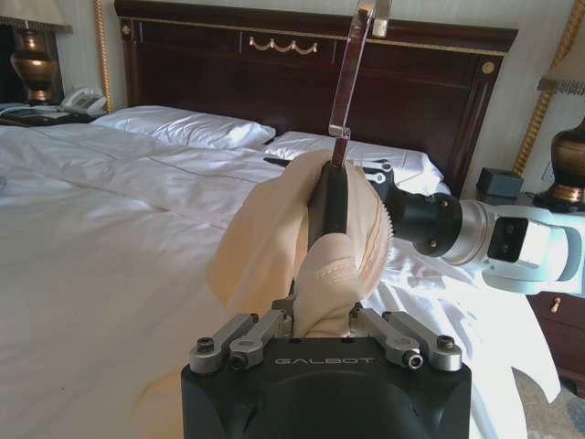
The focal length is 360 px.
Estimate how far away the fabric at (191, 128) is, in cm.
178.0
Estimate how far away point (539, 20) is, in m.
1.376
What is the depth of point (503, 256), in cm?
34.5
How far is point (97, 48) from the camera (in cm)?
213.6
